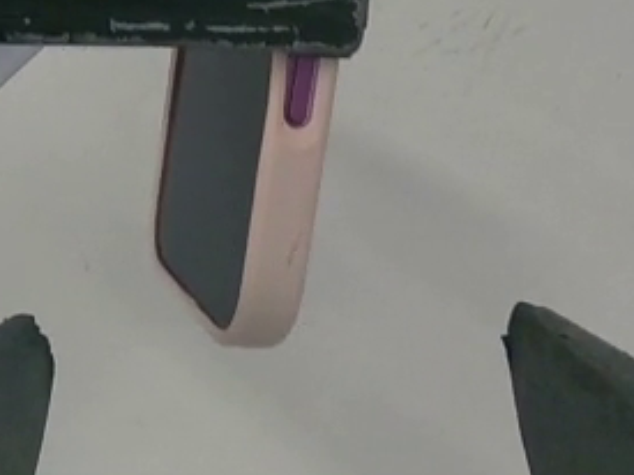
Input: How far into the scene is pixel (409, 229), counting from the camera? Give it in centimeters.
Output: ~46.5 cm.
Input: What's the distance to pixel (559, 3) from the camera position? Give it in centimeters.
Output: ~52.0 cm.
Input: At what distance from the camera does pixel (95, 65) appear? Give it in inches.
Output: ~23.6 in.
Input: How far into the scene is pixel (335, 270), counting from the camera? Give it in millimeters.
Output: ~463 mm.
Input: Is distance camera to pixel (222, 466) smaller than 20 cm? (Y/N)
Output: N.
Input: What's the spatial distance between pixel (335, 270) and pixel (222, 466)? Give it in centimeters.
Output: ~11.3 cm.
